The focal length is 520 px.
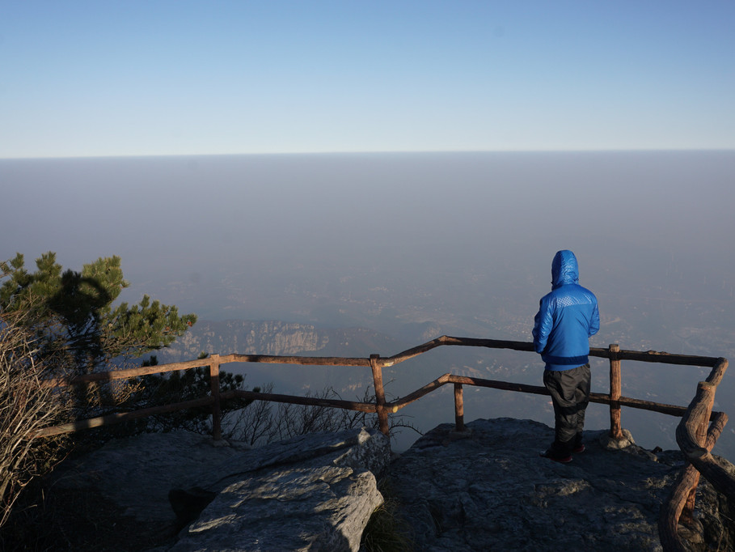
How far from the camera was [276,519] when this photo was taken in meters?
3.19

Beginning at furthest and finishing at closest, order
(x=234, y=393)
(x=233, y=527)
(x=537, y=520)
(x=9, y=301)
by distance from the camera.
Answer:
(x=9, y=301) > (x=234, y=393) > (x=537, y=520) > (x=233, y=527)

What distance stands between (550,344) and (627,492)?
1.25 metres

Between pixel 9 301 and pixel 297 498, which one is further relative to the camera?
pixel 9 301

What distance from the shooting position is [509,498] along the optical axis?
13.2 feet

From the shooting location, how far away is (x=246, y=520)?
3227 mm

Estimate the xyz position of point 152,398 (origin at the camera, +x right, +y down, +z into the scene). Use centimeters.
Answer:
(-398, 227, 969)

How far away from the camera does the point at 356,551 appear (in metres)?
3.07

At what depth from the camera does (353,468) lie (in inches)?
148

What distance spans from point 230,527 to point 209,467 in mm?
2470

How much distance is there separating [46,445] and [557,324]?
4.51 m

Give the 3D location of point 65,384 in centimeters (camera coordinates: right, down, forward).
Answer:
(-258, 93, 448)

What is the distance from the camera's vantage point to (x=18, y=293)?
9275mm

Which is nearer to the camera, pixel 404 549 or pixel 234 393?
pixel 404 549

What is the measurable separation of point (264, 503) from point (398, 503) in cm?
113

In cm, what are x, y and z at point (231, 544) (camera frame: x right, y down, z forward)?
(-76, 151, 293)

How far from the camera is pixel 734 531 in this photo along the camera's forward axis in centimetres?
345

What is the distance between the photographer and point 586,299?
4.38m

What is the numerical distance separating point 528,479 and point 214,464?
10.7ft

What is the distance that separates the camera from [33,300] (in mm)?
8981

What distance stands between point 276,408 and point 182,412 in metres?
56.7

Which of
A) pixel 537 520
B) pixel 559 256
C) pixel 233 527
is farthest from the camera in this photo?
pixel 559 256
